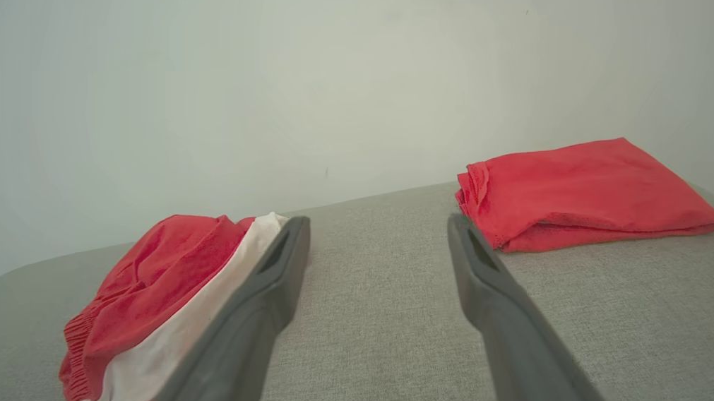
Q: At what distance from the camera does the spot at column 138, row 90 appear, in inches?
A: 25.4
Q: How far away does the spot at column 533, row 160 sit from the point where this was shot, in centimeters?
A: 37.0
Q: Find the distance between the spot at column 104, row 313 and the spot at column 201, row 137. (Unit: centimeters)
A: 48.1
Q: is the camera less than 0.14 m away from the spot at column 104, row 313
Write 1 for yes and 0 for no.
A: 0
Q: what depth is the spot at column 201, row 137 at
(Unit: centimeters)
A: 66.7
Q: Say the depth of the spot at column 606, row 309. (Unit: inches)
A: 8.9
